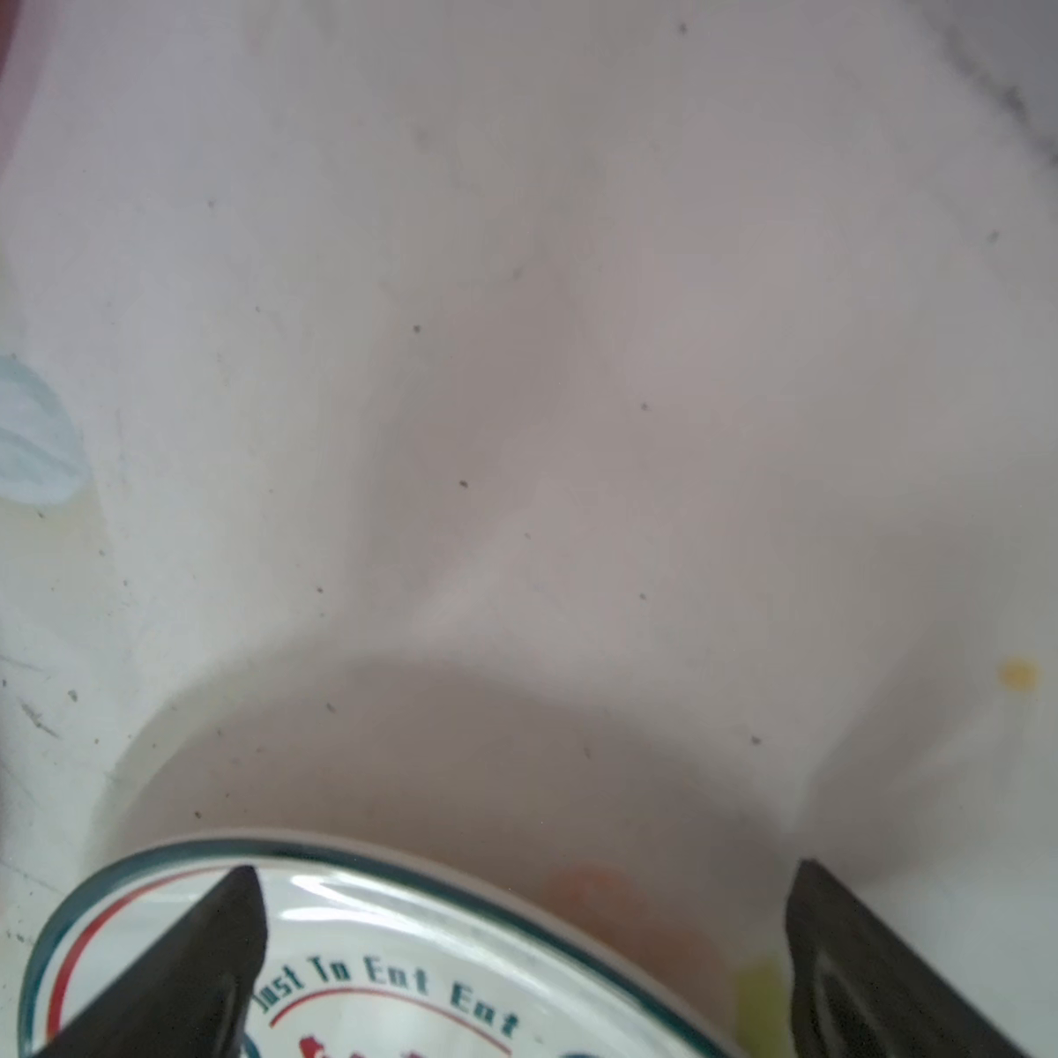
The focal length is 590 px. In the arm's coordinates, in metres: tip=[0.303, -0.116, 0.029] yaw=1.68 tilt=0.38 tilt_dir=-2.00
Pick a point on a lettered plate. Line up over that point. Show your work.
Lettered plate: pixel (392, 915)
Where the gripper would land: (548, 822)
Gap right in the image ≈ -0.028 m
Gap up in the image ≈ -0.020 m
Image right, in the arm's axes = (cos(yaw), sin(yaw)) = (cos(1.68), sin(1.68)) = (-0.109, 0.994)
Image up, in the arm's axes = (-sin(yaw), cos(yaw)) = (-0.994, -0.109)
Move = gap right · image right + gap up · image up = -0.028 · (-0.109, 0.994) + (-0.020) · (-0.994, -0.109) = (0.023, -0.026) m
Goal = tip + move = (0.303, -0.116) + (0.023, -0.026) = (0.326, -0.142) m
Distance to move = √(0.023² + (-0.026)²) = 0.035 m
Lined up before moving (within 0.02 m)? 0.035 ≥ 0.02, so no
